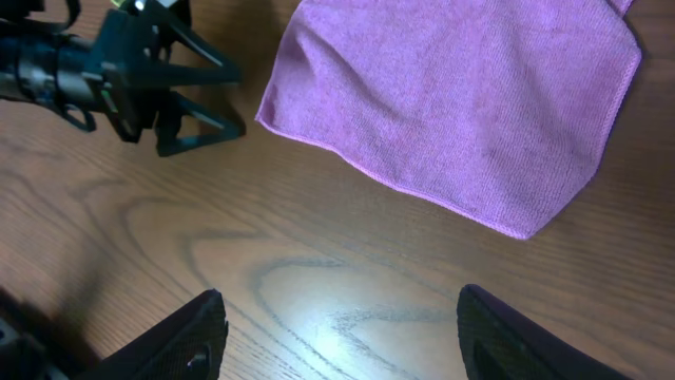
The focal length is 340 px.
- Along the gripper's pointing direction, would the cloth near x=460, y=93 lie beyond a 90 mm advance? Return a boolean.
= True
- Compared with the jaws, is the cloth on the left or the right?
= right
- The cloth - up or down from the tool axis in the wrist image?
= up
